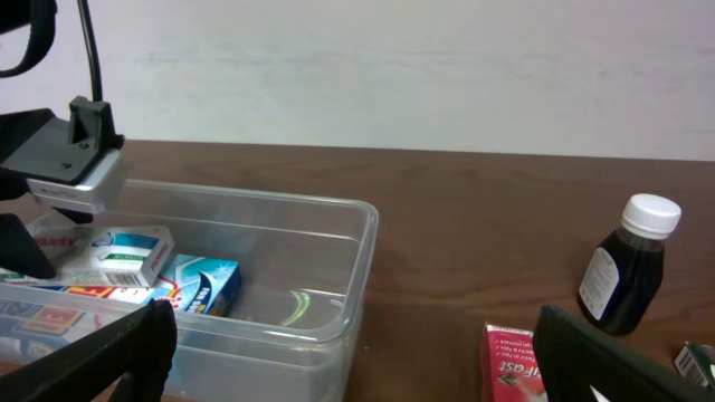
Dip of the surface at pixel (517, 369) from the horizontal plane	3 degrees
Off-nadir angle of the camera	58 degrees
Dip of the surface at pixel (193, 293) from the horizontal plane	1 degree
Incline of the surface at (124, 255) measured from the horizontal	12 degrees
